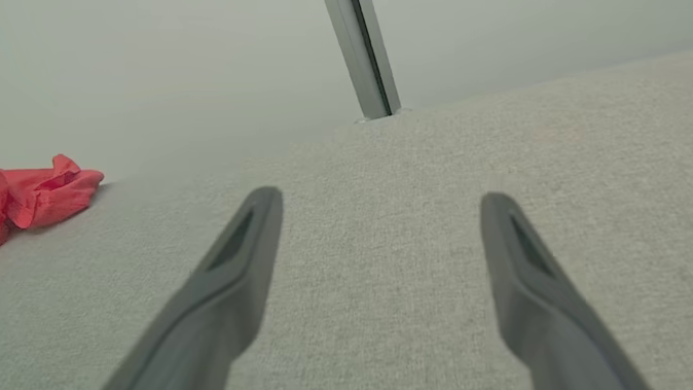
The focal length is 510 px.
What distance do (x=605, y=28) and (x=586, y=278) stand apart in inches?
21.63

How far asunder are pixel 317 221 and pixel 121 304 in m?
0.140

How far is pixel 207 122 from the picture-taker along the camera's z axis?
0.854 meters

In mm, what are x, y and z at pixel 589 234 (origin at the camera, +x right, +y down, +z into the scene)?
(128, 20, 257)

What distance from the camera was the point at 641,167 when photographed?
289mm

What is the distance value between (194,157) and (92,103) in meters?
0.188

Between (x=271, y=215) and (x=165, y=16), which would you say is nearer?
(x=271, y=215)

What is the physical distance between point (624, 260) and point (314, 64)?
0.604 meters

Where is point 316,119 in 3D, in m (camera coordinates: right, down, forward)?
(-0.048, -0.123, 0.816)

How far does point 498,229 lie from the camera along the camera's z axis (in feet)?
0.306

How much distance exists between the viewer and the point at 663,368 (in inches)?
7.49

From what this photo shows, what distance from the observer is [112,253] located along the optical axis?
0.415m

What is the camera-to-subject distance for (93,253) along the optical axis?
0.427 meters

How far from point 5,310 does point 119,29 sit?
525mm

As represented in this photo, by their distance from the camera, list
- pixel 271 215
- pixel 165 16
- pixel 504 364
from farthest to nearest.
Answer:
pixel 165 16 → pixel 504 364 → pixel 271 215

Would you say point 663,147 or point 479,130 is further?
point 479,130

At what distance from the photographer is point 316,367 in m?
0.249

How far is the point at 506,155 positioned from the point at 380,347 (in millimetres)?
171

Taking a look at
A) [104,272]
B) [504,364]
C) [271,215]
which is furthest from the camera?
[104,272]

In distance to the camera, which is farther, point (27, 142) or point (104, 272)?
point (27, 142)

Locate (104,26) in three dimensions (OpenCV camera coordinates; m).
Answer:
(-0.369, -0.259, 0.786)

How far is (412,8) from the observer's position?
2.273ft

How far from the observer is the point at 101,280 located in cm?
38.3
